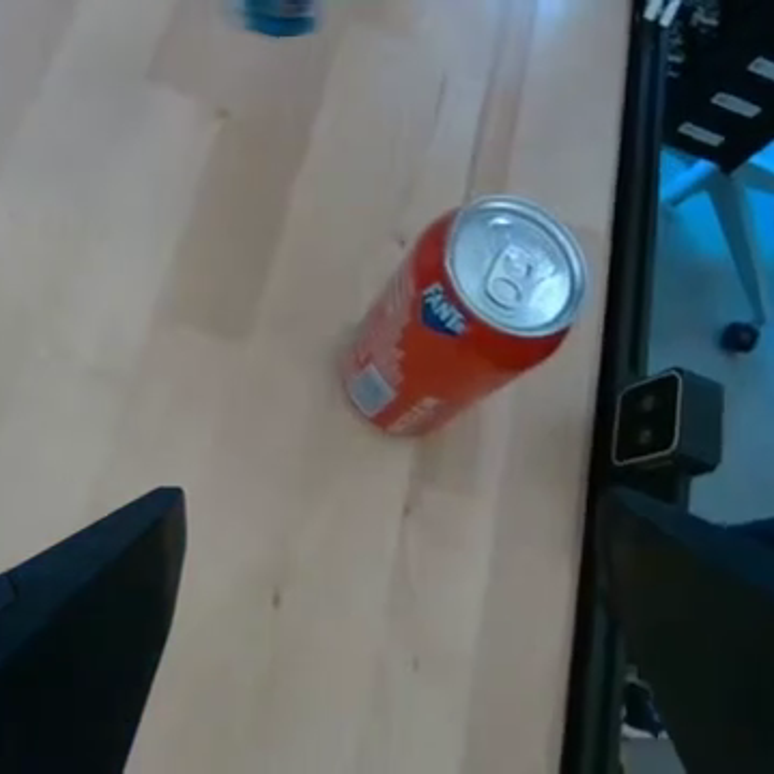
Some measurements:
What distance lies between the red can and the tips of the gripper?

5.4 in.

